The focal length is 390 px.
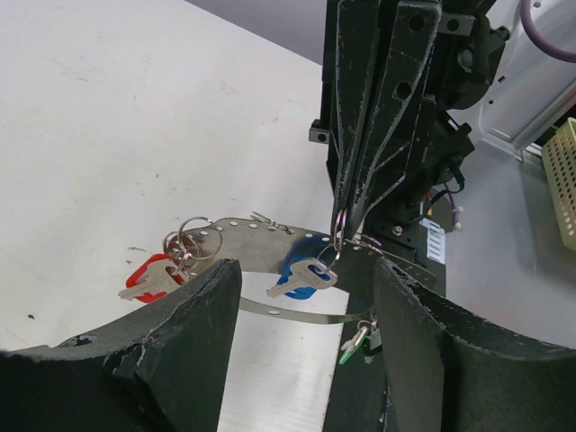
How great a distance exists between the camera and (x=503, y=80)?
1.408 ft

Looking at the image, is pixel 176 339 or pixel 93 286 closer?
pixel 176 339

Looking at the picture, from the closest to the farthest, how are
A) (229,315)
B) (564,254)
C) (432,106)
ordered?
(229,315)
(432,106)
(564,254)

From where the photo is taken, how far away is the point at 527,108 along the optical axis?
2.328 ft

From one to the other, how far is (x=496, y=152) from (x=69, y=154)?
2.333 feet

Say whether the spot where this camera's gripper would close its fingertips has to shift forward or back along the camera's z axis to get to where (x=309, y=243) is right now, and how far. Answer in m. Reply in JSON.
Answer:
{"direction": "forward", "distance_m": 0.062}

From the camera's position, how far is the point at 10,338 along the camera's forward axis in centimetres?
32.7

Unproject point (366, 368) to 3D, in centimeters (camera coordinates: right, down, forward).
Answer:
(8.3, 16.0, 40.3)

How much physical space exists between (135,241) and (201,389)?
0.34 meters

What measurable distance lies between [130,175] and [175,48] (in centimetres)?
26.2

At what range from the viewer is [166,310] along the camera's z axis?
0.10 m

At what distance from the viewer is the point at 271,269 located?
0.727 ft

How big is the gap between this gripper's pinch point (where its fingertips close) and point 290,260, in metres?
0.07

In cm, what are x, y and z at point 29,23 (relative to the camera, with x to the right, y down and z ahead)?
(-34.4, -25.6, 53.7)

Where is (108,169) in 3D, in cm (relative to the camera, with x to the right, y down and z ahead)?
(-20.0, -5.2, 44.6)

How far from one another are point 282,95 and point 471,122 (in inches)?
11.56

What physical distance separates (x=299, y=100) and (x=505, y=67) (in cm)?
31.0

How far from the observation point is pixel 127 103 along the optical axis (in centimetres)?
51.1

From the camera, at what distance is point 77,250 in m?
0.39

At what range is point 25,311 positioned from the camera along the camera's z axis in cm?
34.2

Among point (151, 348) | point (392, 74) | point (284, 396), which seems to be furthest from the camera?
point (284, 396)

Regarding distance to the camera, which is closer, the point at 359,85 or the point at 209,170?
the point at 359,85

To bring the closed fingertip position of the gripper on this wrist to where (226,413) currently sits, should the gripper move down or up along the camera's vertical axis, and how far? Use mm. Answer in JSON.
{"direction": "down", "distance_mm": 152}

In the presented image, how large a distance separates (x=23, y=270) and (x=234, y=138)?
0.28m

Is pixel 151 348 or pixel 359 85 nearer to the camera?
pixel 151 348

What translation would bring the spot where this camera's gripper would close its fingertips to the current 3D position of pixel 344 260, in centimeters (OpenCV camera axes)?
(2.5, 0.5, 6.8)

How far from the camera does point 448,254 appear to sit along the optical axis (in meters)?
0.54
